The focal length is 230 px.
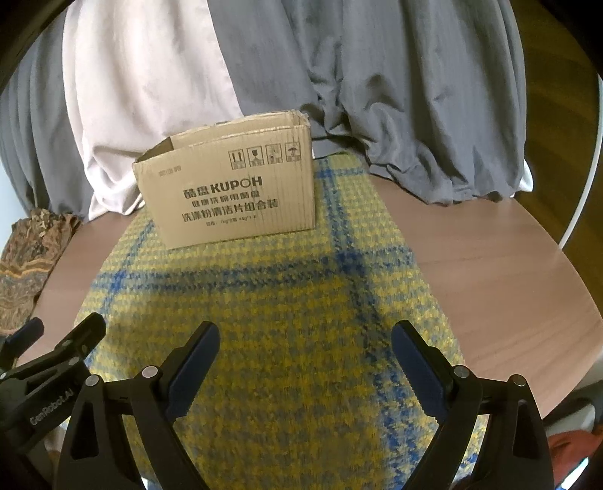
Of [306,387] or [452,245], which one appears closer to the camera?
[306,387]

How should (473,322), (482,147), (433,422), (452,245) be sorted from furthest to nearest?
(482,147), (452,245), (473,322), (433,422)

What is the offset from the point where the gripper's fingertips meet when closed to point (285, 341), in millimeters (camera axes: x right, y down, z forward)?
(-20, 43, 85)

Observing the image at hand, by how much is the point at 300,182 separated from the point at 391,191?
0.753 ft

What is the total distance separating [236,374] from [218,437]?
0.064 metres

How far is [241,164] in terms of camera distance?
0.819ft

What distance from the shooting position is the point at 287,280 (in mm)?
269

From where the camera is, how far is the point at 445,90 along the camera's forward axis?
27.6cm

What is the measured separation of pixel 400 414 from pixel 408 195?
38.3 cm

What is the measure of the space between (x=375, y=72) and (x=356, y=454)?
0.537 meters

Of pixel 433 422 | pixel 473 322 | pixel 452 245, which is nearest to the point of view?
pixel 433 422

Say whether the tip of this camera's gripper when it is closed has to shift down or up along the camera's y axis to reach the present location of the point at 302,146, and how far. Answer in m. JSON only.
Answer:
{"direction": "up", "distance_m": 0.165}

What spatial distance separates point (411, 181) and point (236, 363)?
41.8cm

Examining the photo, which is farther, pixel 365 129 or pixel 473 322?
pixel 365 129

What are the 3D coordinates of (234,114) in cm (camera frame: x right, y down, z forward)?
(-17.0, -35.4, 47.1)

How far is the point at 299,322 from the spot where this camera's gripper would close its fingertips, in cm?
10.3

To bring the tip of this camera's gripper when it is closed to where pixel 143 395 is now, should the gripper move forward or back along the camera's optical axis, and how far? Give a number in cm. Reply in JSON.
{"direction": "back", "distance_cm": 7.7}

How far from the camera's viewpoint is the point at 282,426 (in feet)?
0.508

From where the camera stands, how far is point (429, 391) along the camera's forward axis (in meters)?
0.066

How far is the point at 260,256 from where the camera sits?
30.3 centimetres

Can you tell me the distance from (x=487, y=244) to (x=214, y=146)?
16.75 inches

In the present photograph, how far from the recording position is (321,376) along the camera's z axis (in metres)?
0.186

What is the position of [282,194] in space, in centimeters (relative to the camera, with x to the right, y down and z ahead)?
(-2.8, -8.2, 28.5)

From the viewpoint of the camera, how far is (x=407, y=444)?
0.130 meters

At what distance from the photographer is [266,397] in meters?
0.174

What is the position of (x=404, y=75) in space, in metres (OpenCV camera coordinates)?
(0.224, -0.412, 0.363)

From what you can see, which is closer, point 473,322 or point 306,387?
point 306,387
